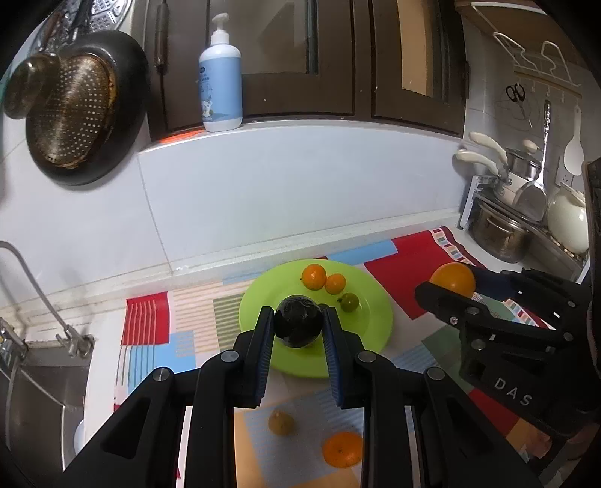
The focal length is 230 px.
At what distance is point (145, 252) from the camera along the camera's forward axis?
1.034 feet

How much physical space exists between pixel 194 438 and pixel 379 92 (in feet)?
1.72

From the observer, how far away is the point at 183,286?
354 mm

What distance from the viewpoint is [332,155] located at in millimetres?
339

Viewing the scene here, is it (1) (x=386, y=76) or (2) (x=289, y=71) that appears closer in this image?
(2) (x=289, y=71)

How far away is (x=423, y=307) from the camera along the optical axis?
0.13 meters

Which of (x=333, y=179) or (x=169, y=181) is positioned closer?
(x=169, y=181)

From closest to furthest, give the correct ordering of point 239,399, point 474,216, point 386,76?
point 239,399 → point 386,76 → point 474,216

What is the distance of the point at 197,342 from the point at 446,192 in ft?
2.03

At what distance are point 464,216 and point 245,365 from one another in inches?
26.10

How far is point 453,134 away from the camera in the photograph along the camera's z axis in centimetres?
46.9

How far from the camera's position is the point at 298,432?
0.19 meters

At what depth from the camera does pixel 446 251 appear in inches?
17.78

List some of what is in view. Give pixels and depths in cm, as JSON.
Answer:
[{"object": "small green fruit", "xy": [349, 302], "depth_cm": 31.8}, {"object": "dark avocado", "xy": [299, 321], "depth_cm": 10.6}, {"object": "green plate", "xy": [372, 323], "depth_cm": 30.0}, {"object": "small yellowish fruit", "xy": [281, 422], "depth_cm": 18.5}]

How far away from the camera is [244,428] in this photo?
19.5 centimetres

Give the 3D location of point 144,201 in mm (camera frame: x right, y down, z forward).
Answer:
(-221, -77, 274)

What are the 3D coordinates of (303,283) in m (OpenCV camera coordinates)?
(0.009, 0.044, 0.361)

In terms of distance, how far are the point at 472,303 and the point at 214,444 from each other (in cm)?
13.0
